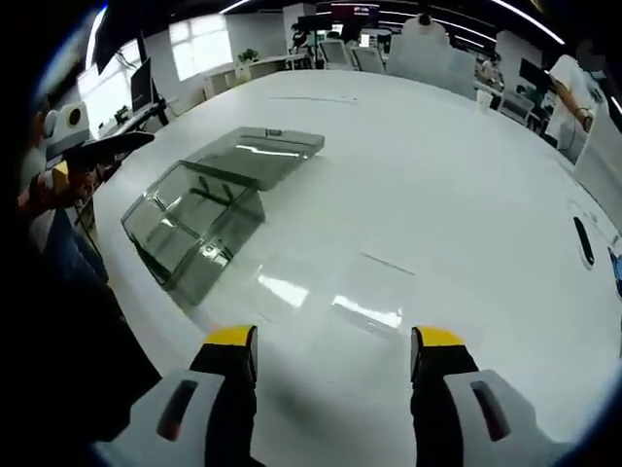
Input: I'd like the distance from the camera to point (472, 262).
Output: ~157 mm
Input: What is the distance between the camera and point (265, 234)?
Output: ~187 mm
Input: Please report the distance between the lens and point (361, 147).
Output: ~275 mm
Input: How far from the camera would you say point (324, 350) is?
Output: ~125 mm
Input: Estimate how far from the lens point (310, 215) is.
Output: ~199 mm
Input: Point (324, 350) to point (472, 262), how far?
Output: ~152 mm
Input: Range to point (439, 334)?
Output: ~82 mm
